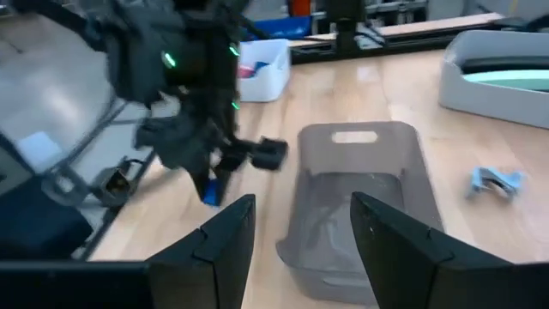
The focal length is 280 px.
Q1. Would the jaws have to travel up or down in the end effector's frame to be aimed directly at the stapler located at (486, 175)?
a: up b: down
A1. b: down

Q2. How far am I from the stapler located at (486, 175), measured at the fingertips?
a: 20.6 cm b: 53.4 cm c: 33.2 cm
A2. c: 33.2 cm

